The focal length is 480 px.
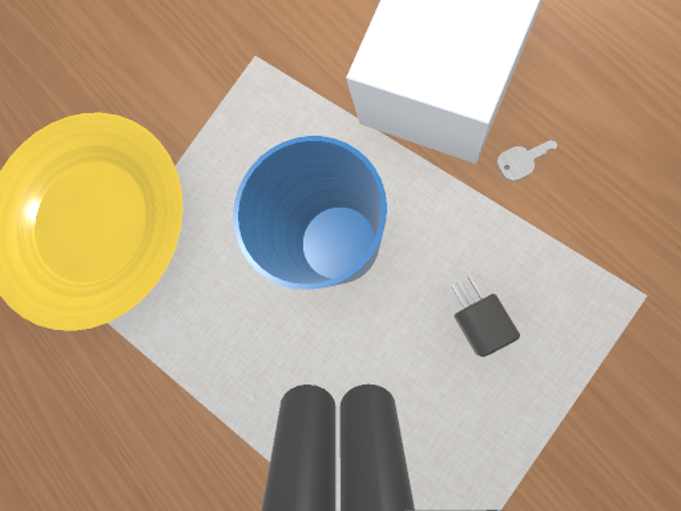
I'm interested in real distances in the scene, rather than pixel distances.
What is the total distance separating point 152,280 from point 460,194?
246 mm

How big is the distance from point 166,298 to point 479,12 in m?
0.306

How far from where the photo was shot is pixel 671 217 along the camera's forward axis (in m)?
0.331

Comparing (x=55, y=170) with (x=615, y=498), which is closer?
(x=615, y=498)

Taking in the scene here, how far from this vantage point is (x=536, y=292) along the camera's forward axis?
33.8 centimetres

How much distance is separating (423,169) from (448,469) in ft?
0.710

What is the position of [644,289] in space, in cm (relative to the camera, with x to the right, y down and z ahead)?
(20.8, 2.3, 32.7)

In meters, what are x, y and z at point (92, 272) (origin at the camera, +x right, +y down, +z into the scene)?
(-0.205, 0.014, 0.395)

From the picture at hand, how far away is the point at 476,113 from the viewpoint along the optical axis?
0.291 m

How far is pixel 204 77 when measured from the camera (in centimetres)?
41.0

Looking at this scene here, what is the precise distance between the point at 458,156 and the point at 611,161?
108 millimetres

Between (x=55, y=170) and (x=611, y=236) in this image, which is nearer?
(x=611, y=236)

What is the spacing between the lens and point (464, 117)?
0.965 ft

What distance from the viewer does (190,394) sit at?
14.52 inches

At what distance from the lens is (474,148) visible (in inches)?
13.09

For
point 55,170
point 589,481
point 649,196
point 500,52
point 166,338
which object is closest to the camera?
point 500,52

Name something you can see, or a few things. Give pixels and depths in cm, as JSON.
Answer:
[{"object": "cup", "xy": [310, 213], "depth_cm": 36.1}, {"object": "key", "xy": [522, 160], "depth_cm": 35.1}, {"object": "plate", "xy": [87, 221], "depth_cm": 40.3}, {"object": "box", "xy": [439, 69], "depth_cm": 29.9}, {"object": "plug", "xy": [484, 321], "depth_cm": 30.4}]

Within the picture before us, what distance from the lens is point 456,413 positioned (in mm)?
335
